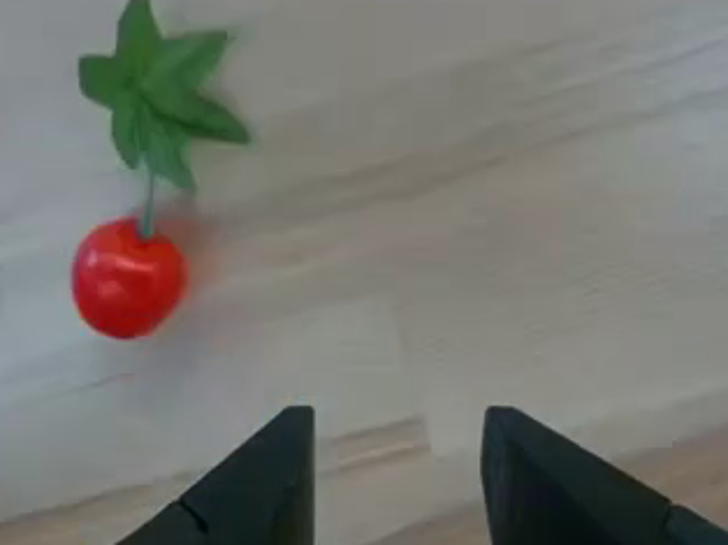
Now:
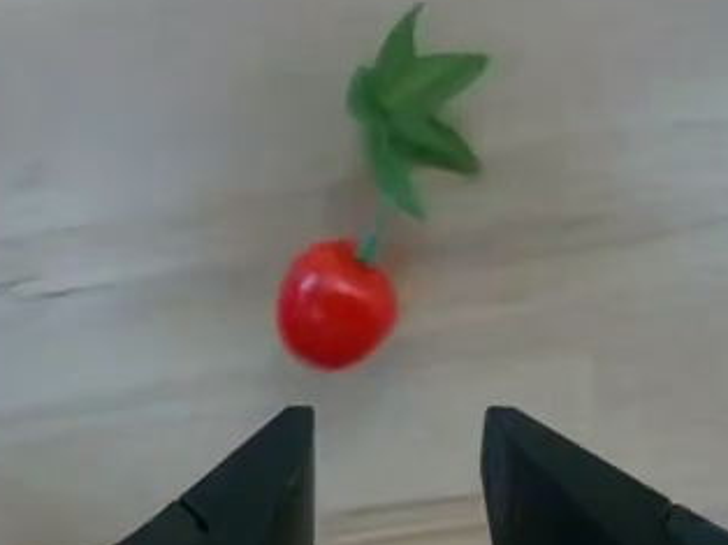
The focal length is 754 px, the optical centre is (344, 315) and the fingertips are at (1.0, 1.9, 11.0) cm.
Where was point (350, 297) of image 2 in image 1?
[135, 271]
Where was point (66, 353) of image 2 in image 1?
out of view
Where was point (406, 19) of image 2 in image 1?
[136, 4]
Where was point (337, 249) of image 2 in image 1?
[119, 228]
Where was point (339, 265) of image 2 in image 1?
[122, 243]
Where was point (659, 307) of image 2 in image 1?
[447, 249]
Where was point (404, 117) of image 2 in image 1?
[164, 97]
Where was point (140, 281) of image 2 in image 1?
out of view
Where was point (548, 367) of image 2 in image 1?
[348, 318]
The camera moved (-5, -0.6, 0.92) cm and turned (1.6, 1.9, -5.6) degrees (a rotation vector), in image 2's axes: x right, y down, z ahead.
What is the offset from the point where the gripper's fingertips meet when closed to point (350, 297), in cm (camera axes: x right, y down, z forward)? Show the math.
In image 1: (135, 271)
Lens distortion: small
Without the rotation = (135, 271) rotated by (-1.6, -1.9, 5.6) degrees = (113, 270)
Disparity in x = 113 - 350 = -237 px
Pixels from centre = 113 - 344 = -231 px
Depth = (focal length * move right - pixels from centre * move ahead) / disparity = (754 * (-5) - (-231) * 0.92) / (-237) = (-3770 - (-212.52)) / (-237) = -3557.48 / (-237) = 15.0 cm
Right of the camera = (x - centre x) * depth / focal length = (350 - 344) * 15.0 / 754 = 0.1 cm
Down from the camera = (y - centre y) * depth / focal length = (297 - 315) * 15.0 / 754 = -0.4 cm
From the fingertips = (right, down, depth) - fingertips = (0.1, -0.4, 15.0) - (1.0, 1.9, 11.0) = (-0.9, -2.3, 4.0) cm
If I closed now, would that point be between the fingertips? no
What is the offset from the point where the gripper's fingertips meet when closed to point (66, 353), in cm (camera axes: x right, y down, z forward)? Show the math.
In image 1: out of view, so can't triangulate
Depth by eye: about 17.0 cm
Right of the camera = (x - centre x) * depth / focal length = (66 - 344) * 17.0 / 754 = -6.3 cm
Down from the camera = (y - centre y) * depth / focal length = (353 - 315) * 17.0 / 754 = 0.9 cm
From the fingertips = (right, down, depth) - fingertips = (-6.3, 0.9, 17.0) - (1.0, 1.9, 11.0) = (-7.3, -1.0, 6.0) cm
If I closed now, would that point be between the fingertips? no
